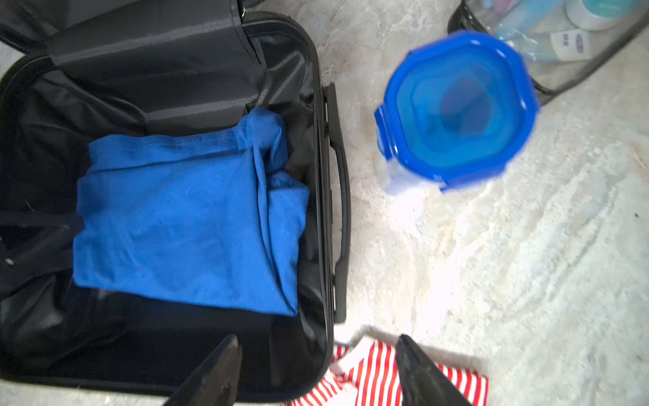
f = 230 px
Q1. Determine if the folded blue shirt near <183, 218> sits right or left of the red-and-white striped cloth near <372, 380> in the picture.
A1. Left.

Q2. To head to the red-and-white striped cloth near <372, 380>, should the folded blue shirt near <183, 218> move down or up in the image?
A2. Down.

